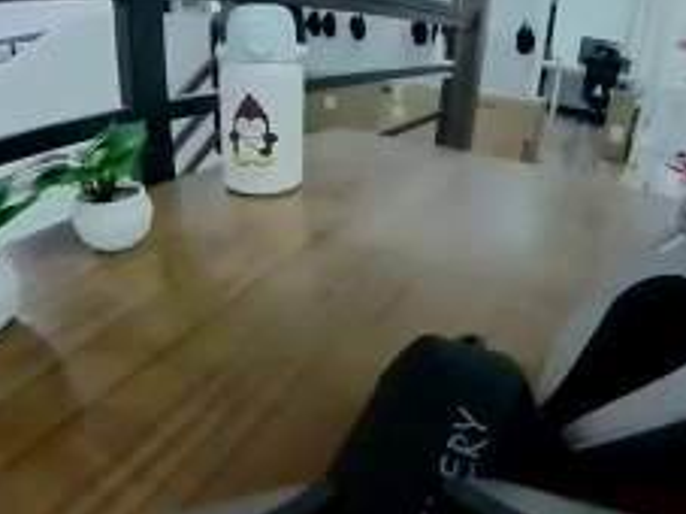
Work out how long the white bottle at (264, 83) is. (in cm) Just the number.
17.8
Not the length, the width: how wide is the white bottle at (264, 83), in cm? Just the number.
7.7
